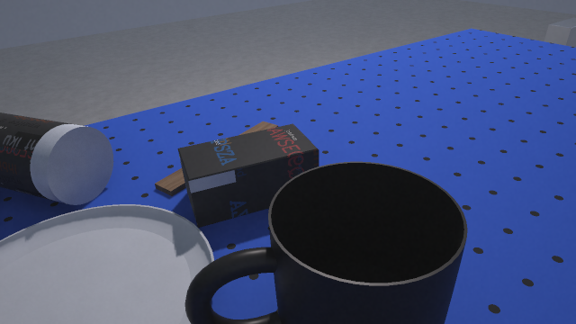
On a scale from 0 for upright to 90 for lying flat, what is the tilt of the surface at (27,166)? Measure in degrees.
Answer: 25°
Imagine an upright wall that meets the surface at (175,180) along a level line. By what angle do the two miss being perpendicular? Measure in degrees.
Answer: 0°
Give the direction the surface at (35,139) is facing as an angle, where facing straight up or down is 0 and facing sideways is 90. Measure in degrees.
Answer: 28°
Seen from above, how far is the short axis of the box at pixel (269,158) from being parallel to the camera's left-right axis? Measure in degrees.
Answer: 70°
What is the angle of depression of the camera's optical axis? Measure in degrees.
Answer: 31°
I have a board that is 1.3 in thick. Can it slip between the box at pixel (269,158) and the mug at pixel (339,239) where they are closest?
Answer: yes
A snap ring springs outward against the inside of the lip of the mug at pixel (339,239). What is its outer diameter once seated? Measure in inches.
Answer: 2.9 in
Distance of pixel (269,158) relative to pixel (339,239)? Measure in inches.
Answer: 2.9 in
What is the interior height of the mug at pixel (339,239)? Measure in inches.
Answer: 2.5 in
